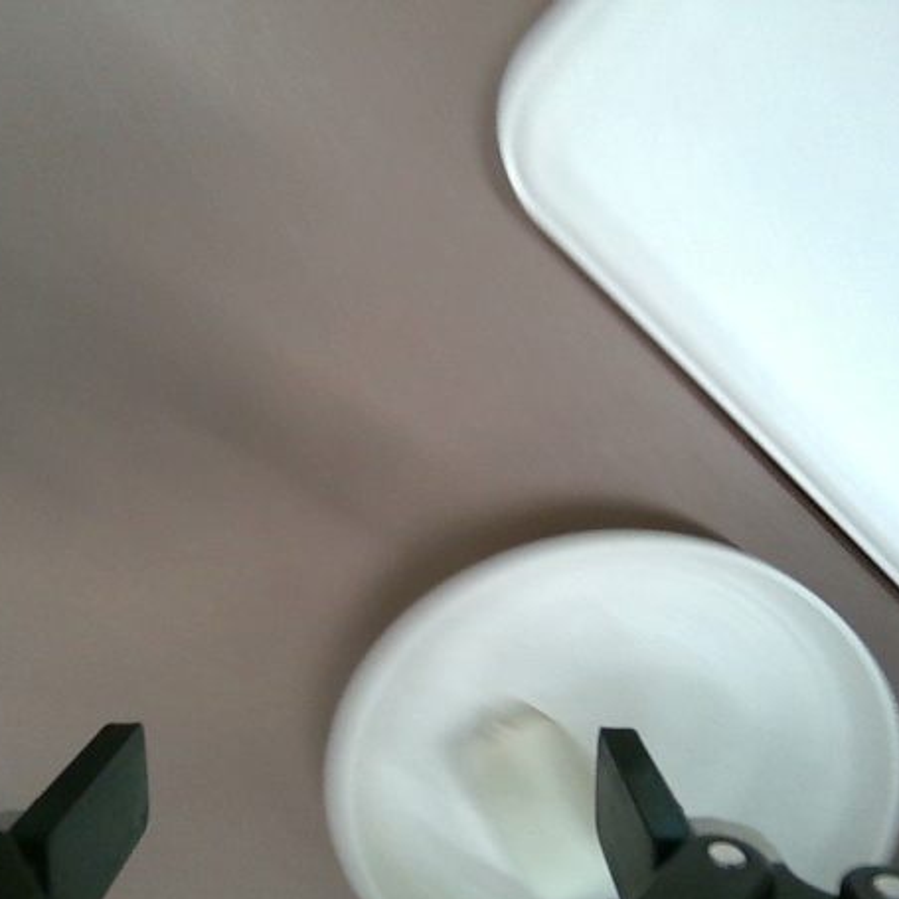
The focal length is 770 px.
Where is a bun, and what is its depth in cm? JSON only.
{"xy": [516, 759], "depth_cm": 28.2}
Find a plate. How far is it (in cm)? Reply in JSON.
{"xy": [730, 653], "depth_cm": 27.3}
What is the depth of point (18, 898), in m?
0.10
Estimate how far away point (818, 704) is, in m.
0.27
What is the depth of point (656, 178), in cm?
23.7
